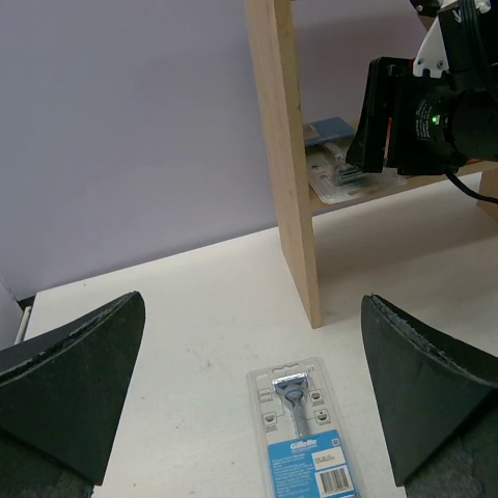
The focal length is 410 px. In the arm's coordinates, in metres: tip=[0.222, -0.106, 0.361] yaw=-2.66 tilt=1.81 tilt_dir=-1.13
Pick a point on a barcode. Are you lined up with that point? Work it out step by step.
Barcode: at (333, 481)
Where the gripper would land if lowered straight down: below the picture
Offset right in the picture ≈ 0.025 m
Offset up in the picture ≈ 0.078 m
Picture right, in the arm's axes = (cos(yaw), sin(yaw)) = (cos(-2.66), sin(-2.66)) = (-0.886, -0.463)
Picture up, in the arm's axes = (-sin(yaw), cos(yaw)) = (0.463, -0.886)
Move = offset right × picture right + offset up × picture up = 0.025 × (-0.886, -0.463) + 0.078 × (0.463, -0.886) = (0.014, -0.081) m
Target = tip + move = (0.222, -0.106) + (0.014, -0.081) = (0.236, -0.187) m
Distance to move = √(0.014² + (-0.081)²) = 0.082 m
Lined up (within 0.02 m)? 0.082 ≥ 0.02, so no
